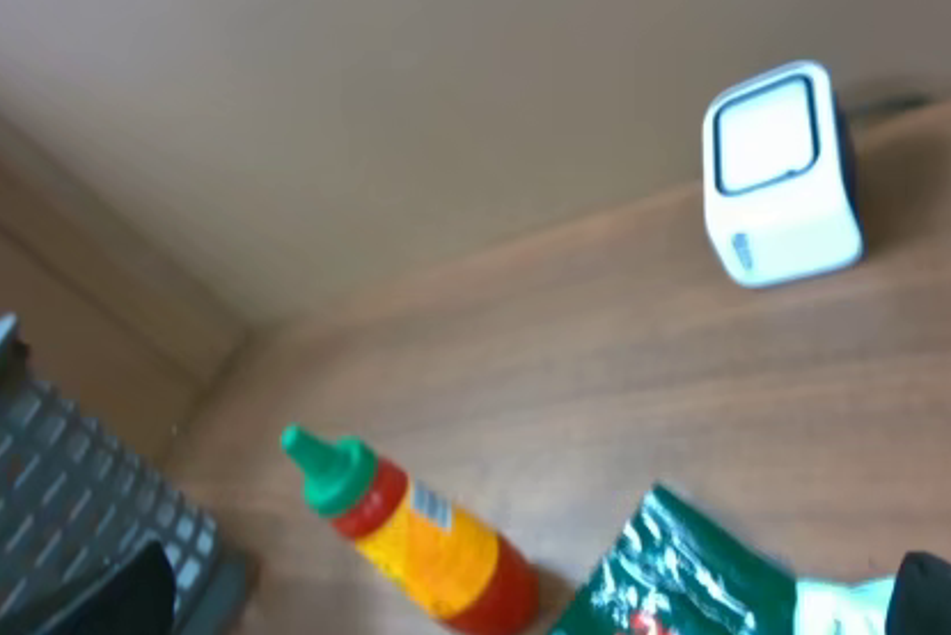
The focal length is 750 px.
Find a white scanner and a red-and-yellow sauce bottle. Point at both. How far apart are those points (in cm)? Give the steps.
White scanner: pixel (789, 177), depth ~ 47.2 cm
Red-and-yellow sauce bottle: pixel (413, 539), depth ~ 38.5 cm
Gap in the image plane ~ 30.4 cm
Depth gap = 47.2 - 38.5 = 8.7 cm
Distance = sqrt(gap in the image plane**2 + depth gap**2) = sqrt(30.4**2 + 8.7**2) = 31.6 cm
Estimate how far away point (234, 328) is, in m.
1.102
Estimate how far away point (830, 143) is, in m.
0.466
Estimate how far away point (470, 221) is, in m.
0.793
